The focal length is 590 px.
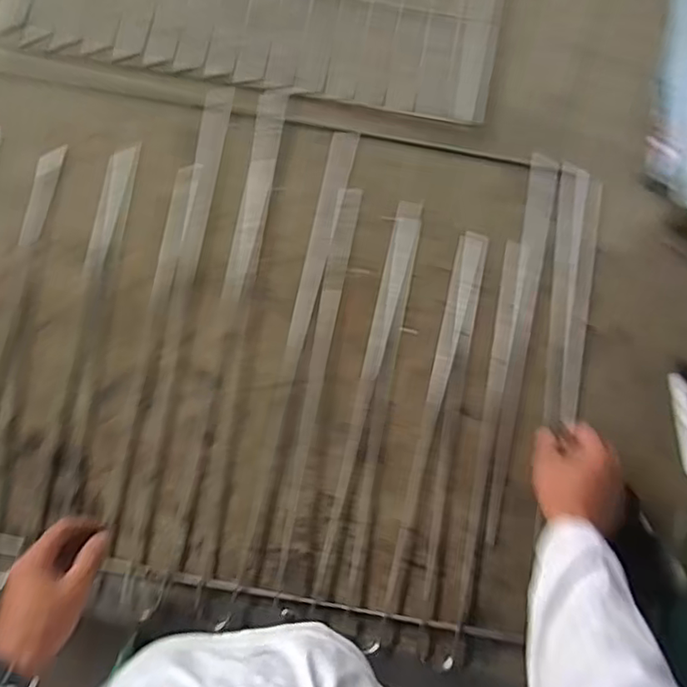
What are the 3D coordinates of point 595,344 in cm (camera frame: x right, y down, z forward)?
(30.4, -0.1, 75.0)

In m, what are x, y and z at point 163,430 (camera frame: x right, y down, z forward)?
(-0.207, 0.098, 0.658)

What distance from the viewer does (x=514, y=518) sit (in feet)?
2.282

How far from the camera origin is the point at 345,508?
67.3 centimetres

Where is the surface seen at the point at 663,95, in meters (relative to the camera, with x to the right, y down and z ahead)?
(0.404, -0.319, 0.771)

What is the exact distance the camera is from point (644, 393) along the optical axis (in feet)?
2.439

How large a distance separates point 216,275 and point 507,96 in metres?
0.438

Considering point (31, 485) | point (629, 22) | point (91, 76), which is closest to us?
point (31, 485)

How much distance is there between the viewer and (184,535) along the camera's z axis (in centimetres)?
64.6

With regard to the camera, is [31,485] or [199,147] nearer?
[31,485]

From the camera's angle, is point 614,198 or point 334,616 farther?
point 614,198

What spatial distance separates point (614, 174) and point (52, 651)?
800 millimetres

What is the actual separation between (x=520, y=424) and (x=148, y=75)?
2.059 feet

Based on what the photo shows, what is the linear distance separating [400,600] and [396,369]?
25.4 centimetres

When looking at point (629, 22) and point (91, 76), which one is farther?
point (629, 22)

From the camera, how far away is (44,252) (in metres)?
0.665

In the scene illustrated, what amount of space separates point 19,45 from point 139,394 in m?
0.474

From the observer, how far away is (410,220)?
2.372 ft

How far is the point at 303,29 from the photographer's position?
73.9 cm

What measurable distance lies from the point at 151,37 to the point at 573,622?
78.0 centimetres

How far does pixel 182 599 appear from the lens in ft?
2.084

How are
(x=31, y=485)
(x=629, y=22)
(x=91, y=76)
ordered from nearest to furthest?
1. (x=31, y=485)
2. (x=91, y=76)
3. (x=629, y=22)

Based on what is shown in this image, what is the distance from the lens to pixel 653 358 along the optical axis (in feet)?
2.441
